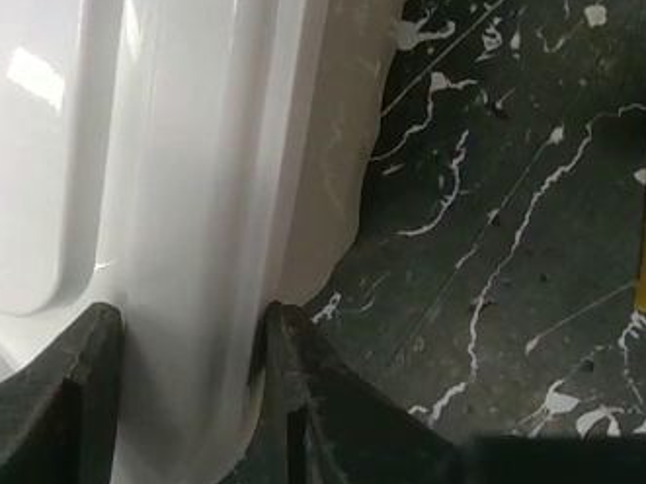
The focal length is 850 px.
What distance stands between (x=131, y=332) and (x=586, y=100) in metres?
0.17

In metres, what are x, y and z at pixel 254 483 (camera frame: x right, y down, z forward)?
(-0.026, 0.090, 0.316)

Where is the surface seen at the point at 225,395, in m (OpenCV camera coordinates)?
(-0.017, 0.026, 0.142)

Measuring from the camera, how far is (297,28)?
0.13 metres

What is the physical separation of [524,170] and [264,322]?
0.15 metres

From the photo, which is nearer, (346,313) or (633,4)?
(633,4)

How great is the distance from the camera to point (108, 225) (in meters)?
0.14

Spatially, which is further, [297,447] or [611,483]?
[297,447]

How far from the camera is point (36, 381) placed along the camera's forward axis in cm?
10.0

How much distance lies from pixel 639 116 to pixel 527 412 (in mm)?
97

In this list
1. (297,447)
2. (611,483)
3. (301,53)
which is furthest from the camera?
(301,53)

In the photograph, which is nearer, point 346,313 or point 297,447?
point 297,447

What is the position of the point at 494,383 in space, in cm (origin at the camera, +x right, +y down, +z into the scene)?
(5.4, 4.5, 28.0)

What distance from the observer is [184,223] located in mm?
132

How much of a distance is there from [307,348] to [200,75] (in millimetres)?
44

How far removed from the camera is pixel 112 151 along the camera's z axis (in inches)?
5.29

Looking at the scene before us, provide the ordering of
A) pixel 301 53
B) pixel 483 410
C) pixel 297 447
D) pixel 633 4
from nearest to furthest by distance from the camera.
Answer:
pixel 297 447
pixel 301 53
pixel 633 4
pixel 483 410

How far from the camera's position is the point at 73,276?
0.14 m

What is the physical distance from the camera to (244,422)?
5.81 inches

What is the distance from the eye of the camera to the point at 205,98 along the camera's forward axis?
0.415 feet

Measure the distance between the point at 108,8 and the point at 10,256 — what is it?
48mm

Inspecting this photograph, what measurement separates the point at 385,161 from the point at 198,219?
0.16m

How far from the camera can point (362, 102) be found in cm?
26.1
